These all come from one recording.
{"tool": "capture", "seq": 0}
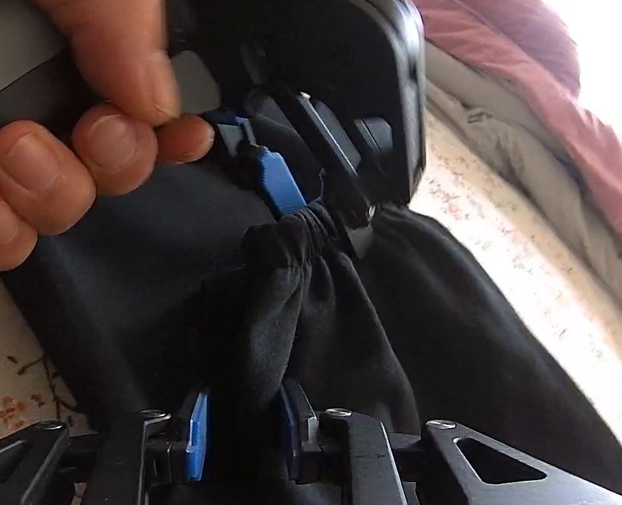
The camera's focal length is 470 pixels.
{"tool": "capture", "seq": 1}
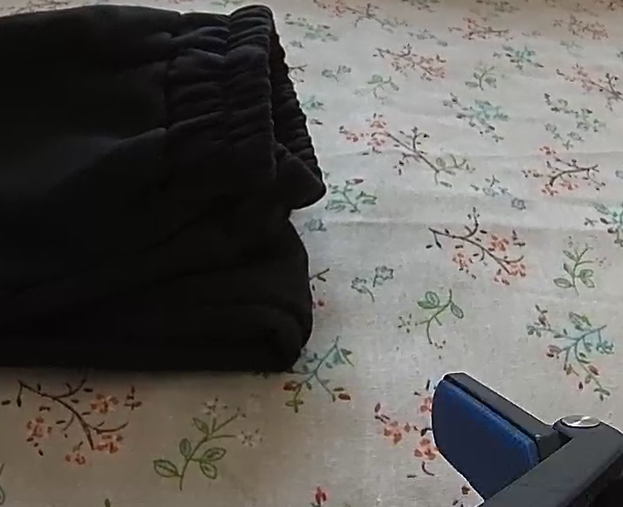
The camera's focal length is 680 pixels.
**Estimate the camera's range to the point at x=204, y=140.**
Approximately 27.8 cm.

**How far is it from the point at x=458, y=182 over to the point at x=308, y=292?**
Approximately 14.0 cm.

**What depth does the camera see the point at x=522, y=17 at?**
Approximately 57.9 cm.

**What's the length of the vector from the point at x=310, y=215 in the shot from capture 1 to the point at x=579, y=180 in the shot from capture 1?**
Approximately 17.9 cm.

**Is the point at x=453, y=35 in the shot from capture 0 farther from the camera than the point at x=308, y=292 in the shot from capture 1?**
Yes.

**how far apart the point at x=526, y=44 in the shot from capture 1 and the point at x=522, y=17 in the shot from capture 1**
Approximately 5.9 cm.

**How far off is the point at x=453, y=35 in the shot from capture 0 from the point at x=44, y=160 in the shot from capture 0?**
Approximately 65.3 cm.

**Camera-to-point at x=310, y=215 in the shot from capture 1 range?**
Approximately 35.6 cm.

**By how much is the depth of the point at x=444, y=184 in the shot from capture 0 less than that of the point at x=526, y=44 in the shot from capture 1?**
10.9 cm.

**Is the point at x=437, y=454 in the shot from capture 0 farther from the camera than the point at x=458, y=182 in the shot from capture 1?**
No.

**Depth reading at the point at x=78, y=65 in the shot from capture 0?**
Approximately 9.4 cm.

